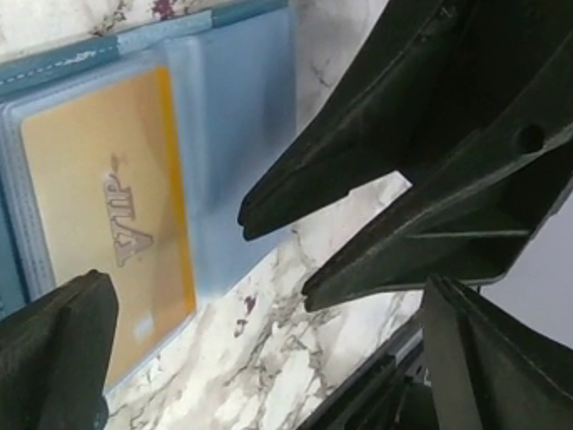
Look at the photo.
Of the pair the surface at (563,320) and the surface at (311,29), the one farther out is the surface at (563,320).
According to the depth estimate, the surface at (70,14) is 16.8 centimeters from the camera.
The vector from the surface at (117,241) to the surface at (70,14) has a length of 6.2 centimeters.
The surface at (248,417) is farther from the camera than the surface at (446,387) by 18.2 centimeters.
